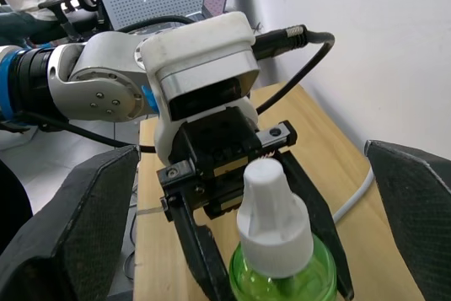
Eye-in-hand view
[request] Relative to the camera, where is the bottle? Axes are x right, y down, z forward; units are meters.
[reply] 0.020, 0.054, 0.118
